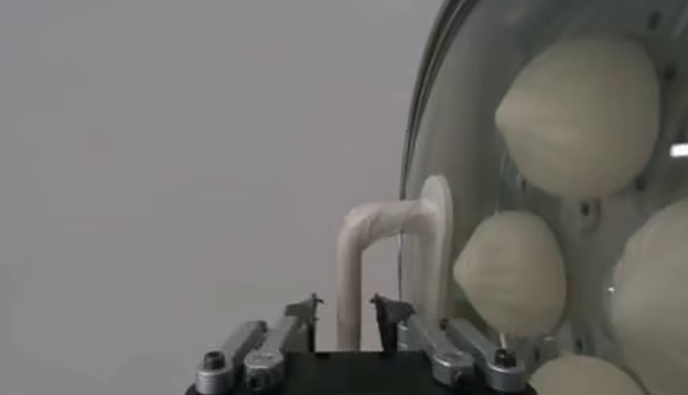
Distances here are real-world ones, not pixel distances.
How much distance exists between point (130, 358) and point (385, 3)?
0.49m

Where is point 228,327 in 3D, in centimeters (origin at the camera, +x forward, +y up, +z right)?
(49.3, -14.8, -13.2)

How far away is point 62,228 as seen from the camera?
462mm

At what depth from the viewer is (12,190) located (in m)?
0.45

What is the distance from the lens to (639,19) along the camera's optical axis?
0.19 meters

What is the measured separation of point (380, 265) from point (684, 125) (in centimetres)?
35.5

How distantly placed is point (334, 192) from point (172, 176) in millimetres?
180

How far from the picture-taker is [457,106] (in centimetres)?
27.1

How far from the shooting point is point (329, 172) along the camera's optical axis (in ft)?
1.64

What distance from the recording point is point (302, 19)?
487 mm

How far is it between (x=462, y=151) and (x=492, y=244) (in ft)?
0.21

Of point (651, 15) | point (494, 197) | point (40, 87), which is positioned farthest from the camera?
point (40, 87)

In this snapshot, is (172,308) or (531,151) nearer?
(531,151)

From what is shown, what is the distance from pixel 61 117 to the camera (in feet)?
1.50

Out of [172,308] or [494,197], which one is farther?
[172,308]

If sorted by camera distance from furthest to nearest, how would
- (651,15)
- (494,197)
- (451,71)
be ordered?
1. (494,197)
2. (451,71)
3. (651,15)

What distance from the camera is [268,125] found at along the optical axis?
487 mm

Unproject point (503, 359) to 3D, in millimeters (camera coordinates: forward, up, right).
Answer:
(160, -59, 58)

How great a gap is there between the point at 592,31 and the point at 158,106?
0.41m

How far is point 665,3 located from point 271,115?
37.1 centimetres

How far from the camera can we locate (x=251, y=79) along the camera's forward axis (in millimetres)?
483

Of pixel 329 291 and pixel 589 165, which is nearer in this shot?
pixel 589 165

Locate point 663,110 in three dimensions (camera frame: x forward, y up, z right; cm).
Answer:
(19.0, 3.6, 13.3)
